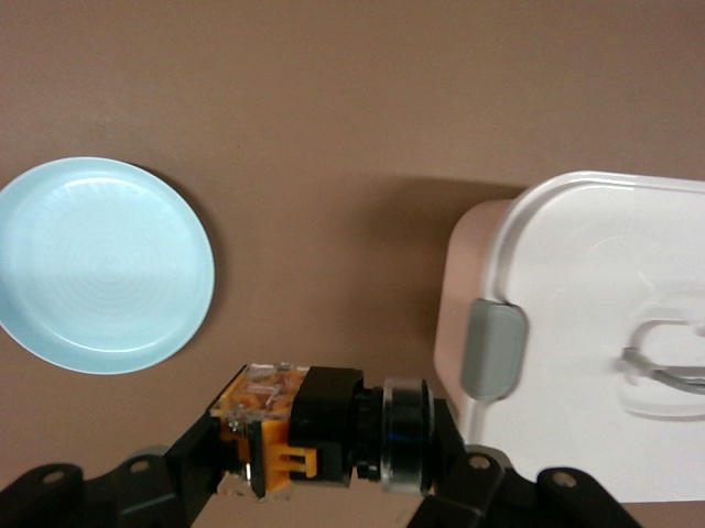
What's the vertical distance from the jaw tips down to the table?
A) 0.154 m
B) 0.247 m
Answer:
B
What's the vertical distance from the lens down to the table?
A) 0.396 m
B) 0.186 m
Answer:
A
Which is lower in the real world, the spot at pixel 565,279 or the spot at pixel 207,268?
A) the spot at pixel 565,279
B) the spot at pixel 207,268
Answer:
B
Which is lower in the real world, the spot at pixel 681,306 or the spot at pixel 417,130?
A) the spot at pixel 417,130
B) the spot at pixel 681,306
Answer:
A
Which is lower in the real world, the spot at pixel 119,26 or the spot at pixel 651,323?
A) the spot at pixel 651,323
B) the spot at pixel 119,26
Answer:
B
